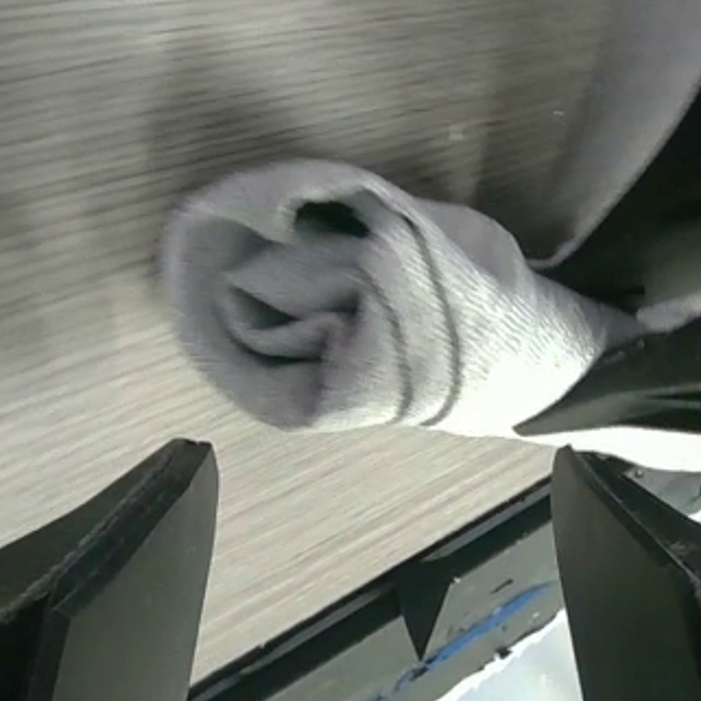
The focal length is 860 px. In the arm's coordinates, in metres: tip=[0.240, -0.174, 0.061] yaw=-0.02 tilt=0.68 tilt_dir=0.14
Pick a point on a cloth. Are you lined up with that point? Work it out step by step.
Cloth: pixel (339, 302)
Going straight down, the gripper lands at: (261, 337)
Error right in the image ≈ 0.014 m
Error up in the image ≈ 0.008 m
Image right, in the arm's axes = (cos(yaw), sin(yaw)) = (cos(-0.02), sin(-0.02)) = (1.000, -0.020)
Image up, in the arm's axes = (-sin(yaw), cos(yaw)) = (0.020, 1.000)
Move = error right × image right + error up × image up = 0.014 × (1.000, -0.020) + 0.008 × (0.020, 1.000) = (0.014, 0.008) m
Target = tip + move = (0.240, -0.174) + (0.014, 0.008) = (0.254, -0.166) m
Distance to move = √(0.014² + 0.008²) = 0.016 m
Lined up (within 0.02 m)? 0.016 < 0.02, so yes
